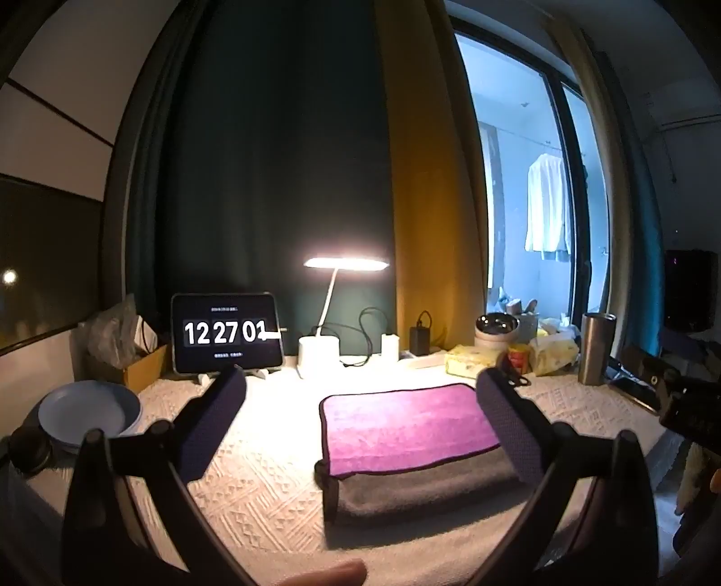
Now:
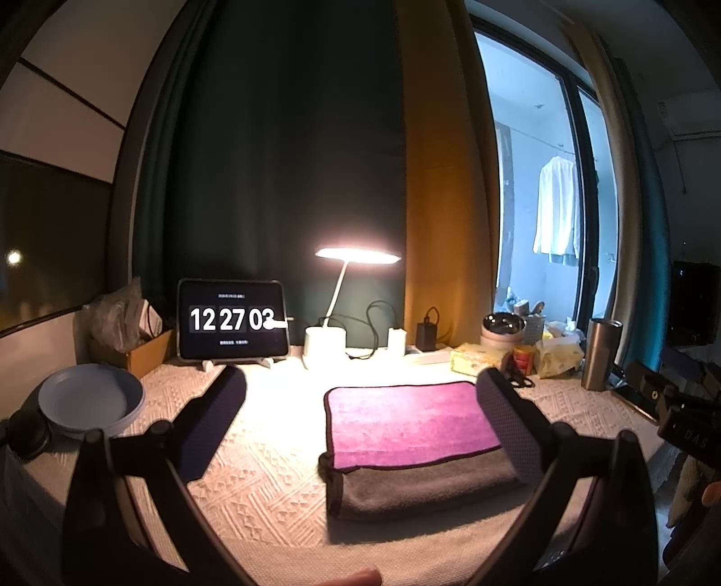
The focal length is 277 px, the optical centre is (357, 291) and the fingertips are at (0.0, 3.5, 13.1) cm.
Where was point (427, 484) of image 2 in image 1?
[424, 487]
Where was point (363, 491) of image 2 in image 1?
[359, 496]
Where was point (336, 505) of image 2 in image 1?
[333, 511]
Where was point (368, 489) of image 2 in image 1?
[364, 494]
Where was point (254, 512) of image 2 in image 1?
[253, 520]
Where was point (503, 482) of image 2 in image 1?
[500, 482]
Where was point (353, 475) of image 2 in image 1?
[348, 481]
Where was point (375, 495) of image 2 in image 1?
[371, 500]
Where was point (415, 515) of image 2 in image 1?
[413, 518]
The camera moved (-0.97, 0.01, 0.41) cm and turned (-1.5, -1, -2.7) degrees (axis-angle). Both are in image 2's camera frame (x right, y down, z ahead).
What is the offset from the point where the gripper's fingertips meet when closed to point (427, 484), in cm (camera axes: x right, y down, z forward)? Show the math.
Match in image 1: (424, 487)
Lens distortion: too large to triangulate
Depth: about 23.8 cm
Right of the camera: about 7.6 cm
Down from the camera: about 20.9 cm
From the fingertips = (right, down, depth) - fingertips = (7.6, 20.9, 23.8) - (0.0, 3.5, 13.1) = (7.6, 17.4, 10.7) cm
Between the fingers? no
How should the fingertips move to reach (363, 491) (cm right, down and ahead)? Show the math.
Match in image 1: (359, 496)
Lens distortion: too large to triangulate
Depth: about 23.1 cm
Right of the camera: about 0.6 cm
Down from the camera: about 20.7 cm
From the fingertips = (right, down, depth) - fingertips = (0.6, 20.7, 23.1) - (0.0, 3.5, 13.1) = (0.6, 17.2, 10.0) cm
Between the fingers? no
